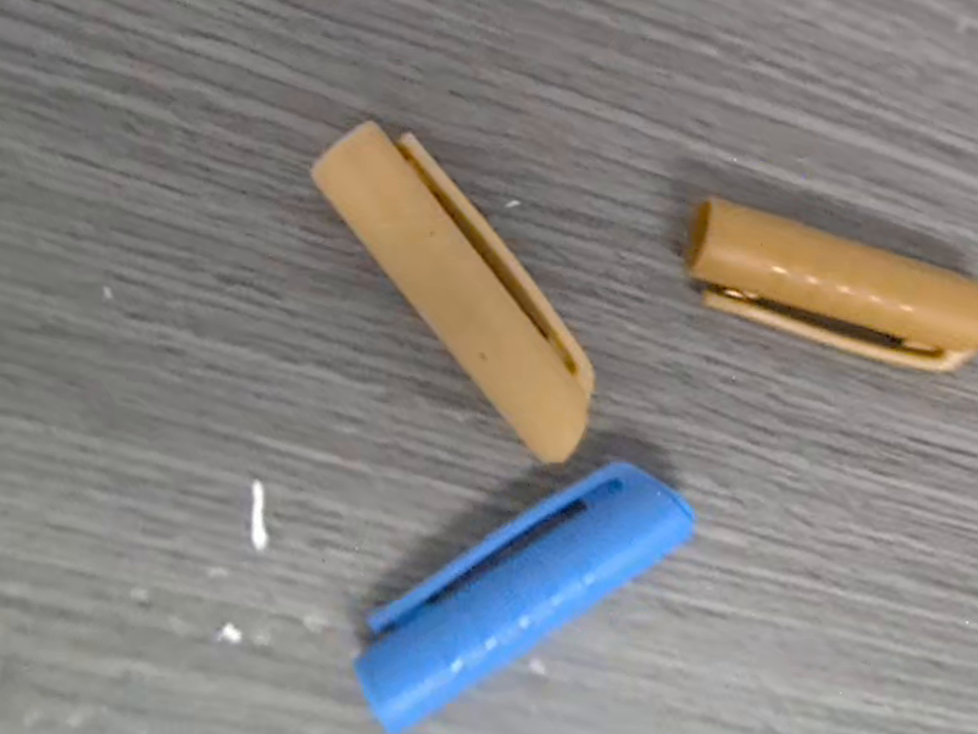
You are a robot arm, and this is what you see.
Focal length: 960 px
From the camera's viewpoint, would 'go right of the tan cap near (826, 288)' be a good hint for finding the blue pen cap near (596, 534)?

No

Sweeping the gripper from the image's right edge toward its left edge, which object does it meet first, the tan cap near (826, 288) or the blue pen cap near (596, 534)?

The tan cap

